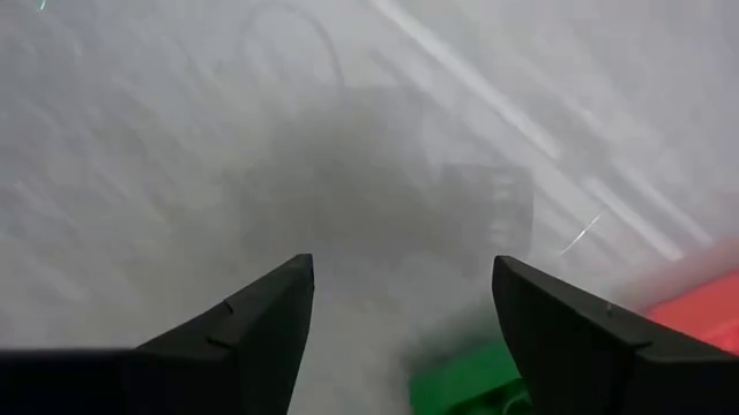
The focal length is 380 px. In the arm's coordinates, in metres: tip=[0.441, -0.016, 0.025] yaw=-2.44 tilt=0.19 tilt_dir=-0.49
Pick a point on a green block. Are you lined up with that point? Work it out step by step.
Green block: at (462, 380)
Spot straight below the gripper: (404, 248)
Error right in the image ≈ 0.021 m
Error up in the image ≈ -0.045 m
Image right, in the arm's axes = (cos(yaw), sin(yaw)) = (cos(-2.44), sin(-2.44)) = (-0.764, -0.645)
Image up, in the arm's axes = (-sin(yaw), cos(yaw)) = (0.645, -0.764)
Move = error right * image right + error up * image up = 0.021 * (-0.764, -0.645) + (-0.045) * (0.645, -0.764) = (-0.045, 0.021) m
Goal = tip + move = (0.441, -0.016) + (-0.045, 0.021) = (0.396, 0.005) m
Length of the move = sqrt((-0.045)^2 + 0.021^2) = 0.050 m
Lined up (within 0.02 m)? 0.050 >= 0.02, so no
